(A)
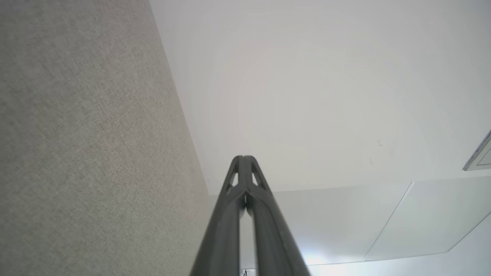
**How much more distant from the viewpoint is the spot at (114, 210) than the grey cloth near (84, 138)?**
2.7 cm

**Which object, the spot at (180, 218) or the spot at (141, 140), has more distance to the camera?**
the spot at (180, 218)

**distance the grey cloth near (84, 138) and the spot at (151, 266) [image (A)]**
19.2 cm

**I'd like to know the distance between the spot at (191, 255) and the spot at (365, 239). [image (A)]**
126.7 cm

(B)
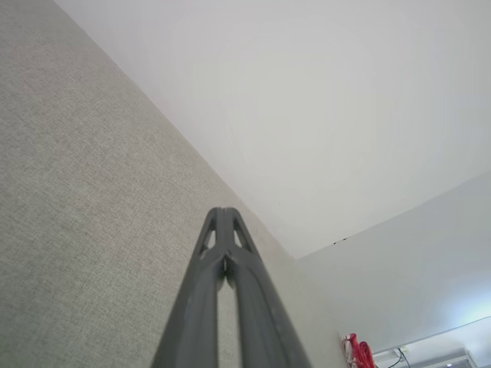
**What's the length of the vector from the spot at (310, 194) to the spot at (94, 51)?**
63.3 cm

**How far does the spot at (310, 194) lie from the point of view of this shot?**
76.7 cm

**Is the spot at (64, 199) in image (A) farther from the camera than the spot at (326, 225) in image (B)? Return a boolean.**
false

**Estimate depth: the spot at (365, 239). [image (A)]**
118.0 cm

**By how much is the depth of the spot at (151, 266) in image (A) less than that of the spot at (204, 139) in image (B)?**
40.0 cm

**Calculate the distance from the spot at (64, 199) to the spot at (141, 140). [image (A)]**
10.9 cm

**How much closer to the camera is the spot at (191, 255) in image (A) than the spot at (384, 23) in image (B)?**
13.1 cm

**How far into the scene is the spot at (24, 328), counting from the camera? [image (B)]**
13.1 cm

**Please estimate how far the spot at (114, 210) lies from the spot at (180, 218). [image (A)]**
17.3 cm

